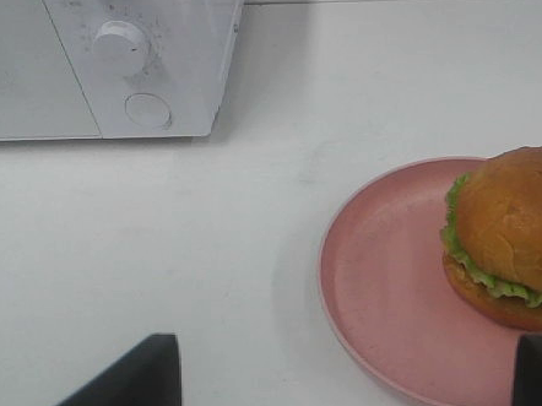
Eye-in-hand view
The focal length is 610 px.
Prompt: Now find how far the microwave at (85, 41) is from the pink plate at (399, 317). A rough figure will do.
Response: about 30 cm

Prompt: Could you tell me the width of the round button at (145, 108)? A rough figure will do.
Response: about 4 cm

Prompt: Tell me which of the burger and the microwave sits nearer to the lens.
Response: the burger

